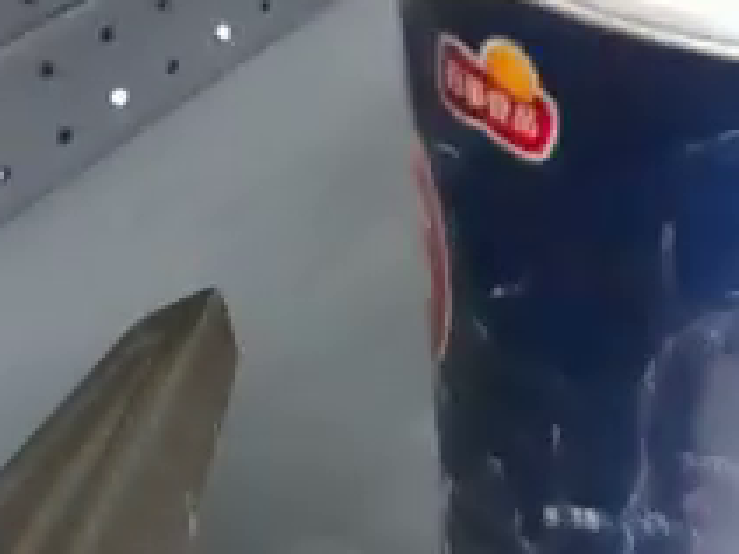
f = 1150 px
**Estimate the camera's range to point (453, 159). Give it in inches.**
4.2

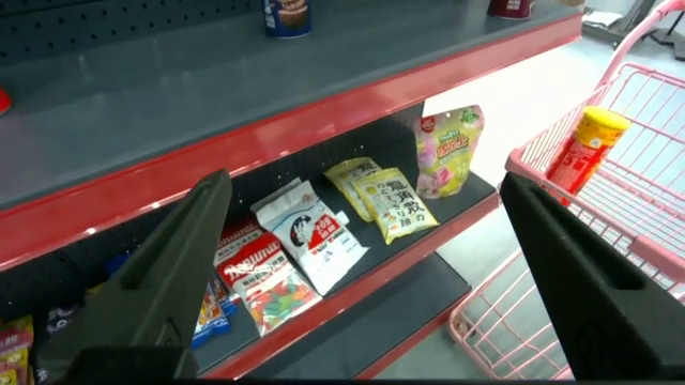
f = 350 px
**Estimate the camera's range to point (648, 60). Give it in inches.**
112.2

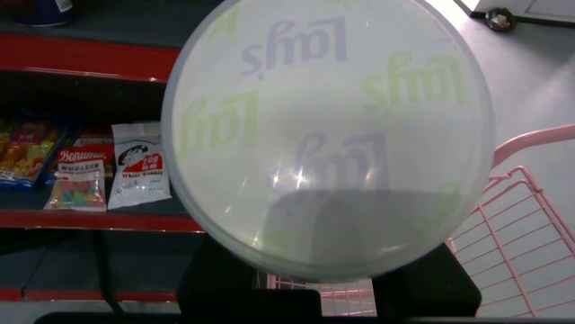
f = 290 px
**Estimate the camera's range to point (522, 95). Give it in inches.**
89.1

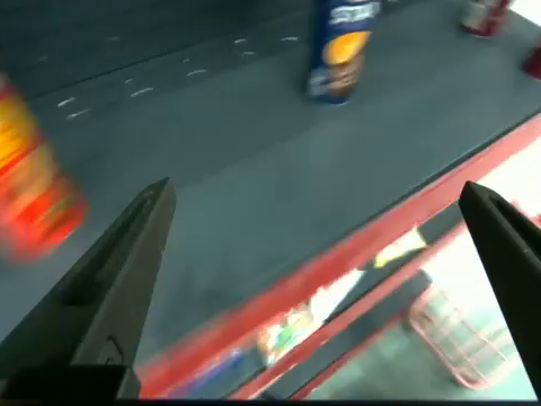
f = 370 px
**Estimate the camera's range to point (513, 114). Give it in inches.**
18.7

